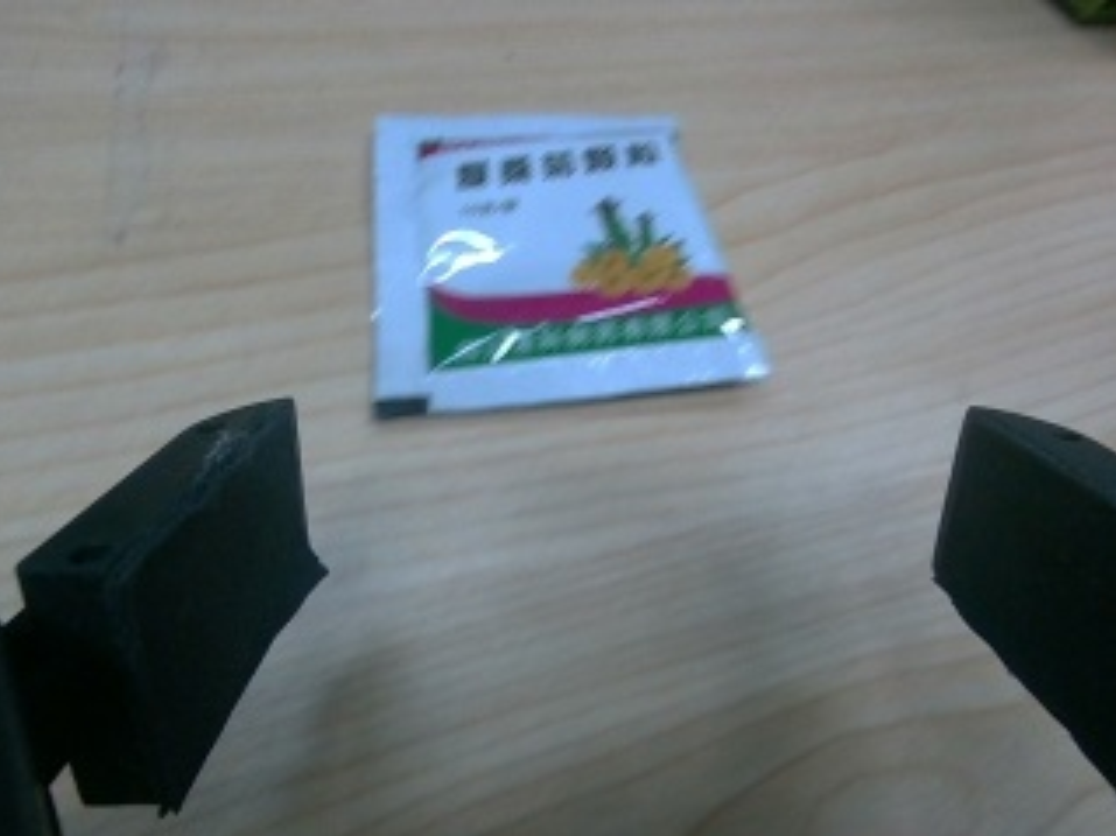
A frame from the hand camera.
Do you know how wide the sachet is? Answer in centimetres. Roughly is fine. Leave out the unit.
7
